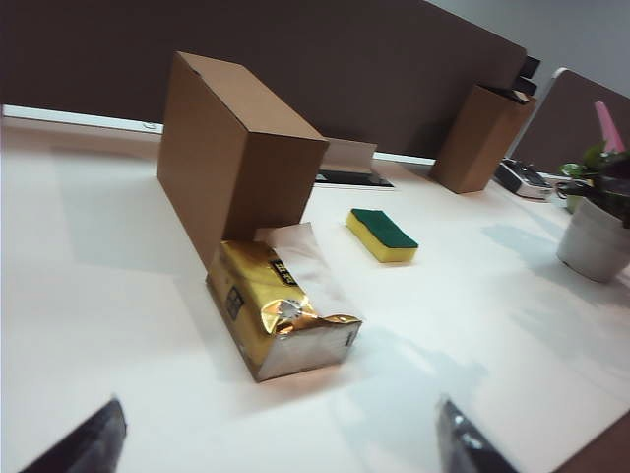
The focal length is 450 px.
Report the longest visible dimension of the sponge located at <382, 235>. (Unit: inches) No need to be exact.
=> ~5 inches
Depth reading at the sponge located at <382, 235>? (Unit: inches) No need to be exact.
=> ~26 inches
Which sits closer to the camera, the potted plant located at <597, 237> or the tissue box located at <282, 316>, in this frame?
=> the tissue box
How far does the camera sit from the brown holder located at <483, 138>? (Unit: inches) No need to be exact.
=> ~41 inches
